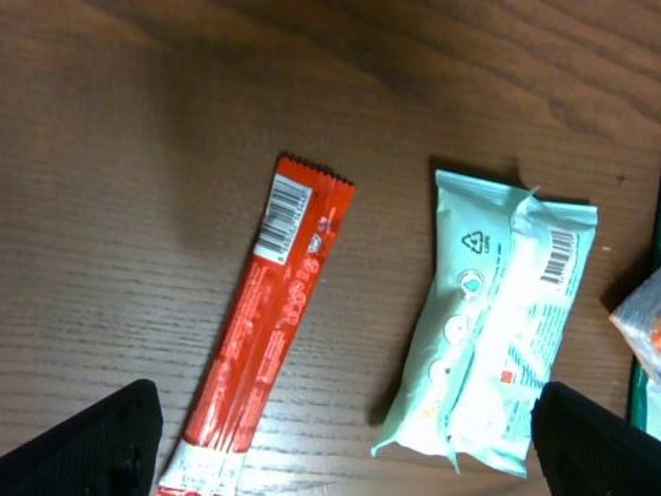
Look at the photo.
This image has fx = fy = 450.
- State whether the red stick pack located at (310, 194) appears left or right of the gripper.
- Left, as far as I can tell.
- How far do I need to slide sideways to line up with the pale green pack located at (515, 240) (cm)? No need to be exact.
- Estimate: 7 cm right.
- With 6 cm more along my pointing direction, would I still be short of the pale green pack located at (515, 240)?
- Yep
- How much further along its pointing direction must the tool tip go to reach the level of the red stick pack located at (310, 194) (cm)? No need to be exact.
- About 10 cm, forward only.
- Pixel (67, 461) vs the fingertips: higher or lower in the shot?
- In the shot, pixel (67, 461) appears lower than the fingertips.
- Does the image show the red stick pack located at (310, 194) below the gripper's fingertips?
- Nope.
